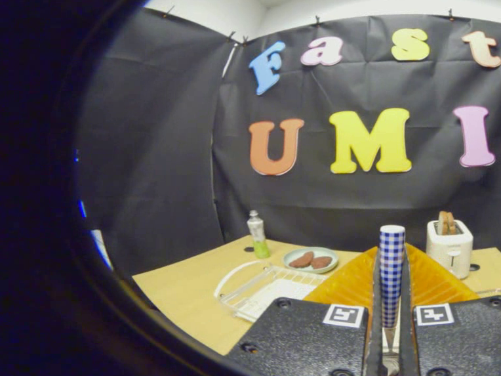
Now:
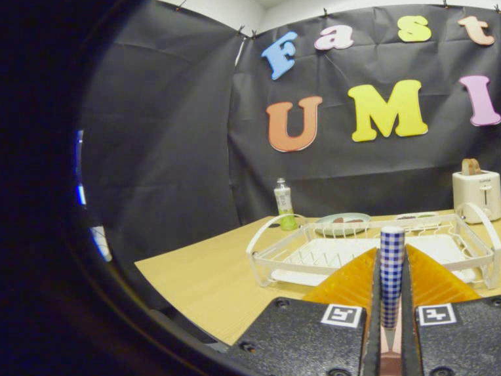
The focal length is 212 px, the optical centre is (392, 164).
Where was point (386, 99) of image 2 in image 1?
[369, 129]
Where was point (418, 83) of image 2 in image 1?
[406, 113]
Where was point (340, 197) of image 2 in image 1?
[316, 228]
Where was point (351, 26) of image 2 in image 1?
[342, 38]
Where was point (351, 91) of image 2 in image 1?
[332, 117]
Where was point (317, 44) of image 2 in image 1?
[303, 58]
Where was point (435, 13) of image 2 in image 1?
[437, 26]
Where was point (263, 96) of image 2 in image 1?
[248, 112]
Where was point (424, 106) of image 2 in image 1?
[410, 140]
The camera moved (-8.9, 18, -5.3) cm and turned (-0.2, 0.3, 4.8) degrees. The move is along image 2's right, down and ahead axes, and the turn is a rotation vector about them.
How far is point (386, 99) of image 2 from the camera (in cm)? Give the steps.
Match in image 1: (369, 129)
Lens distortion: too large to triangulate
Depth ≈ 94.1 cm
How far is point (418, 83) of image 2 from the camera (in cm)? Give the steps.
Match in image 1: (406, 113)
Lens distortion: too large to triangulate
Depth ≈ 94.0 cm
